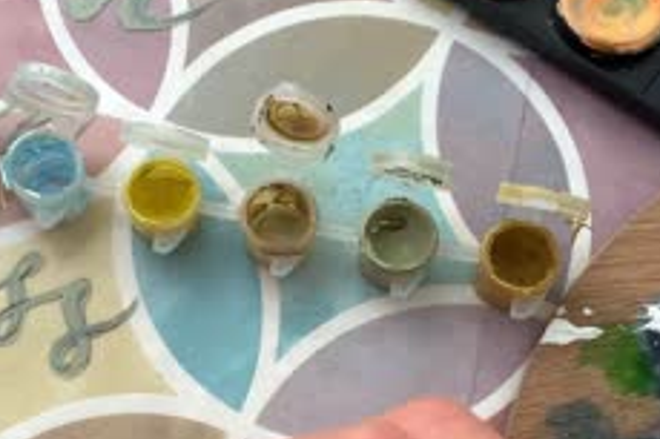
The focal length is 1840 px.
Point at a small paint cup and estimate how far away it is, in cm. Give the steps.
Location: (50, 144)
Endpoints: (47, 228), (50, 67)
Apparent size = sqrt((50 - 47)^2 + (228 - 67)^2) = 161 px
True size: about 4.5 cm
Depth = focal length * true size / apparent size = 1840 * 4.5 / 161 = 51.4 cm
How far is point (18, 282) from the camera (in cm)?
51.4
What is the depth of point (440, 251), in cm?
51.1
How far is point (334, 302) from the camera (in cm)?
50.9
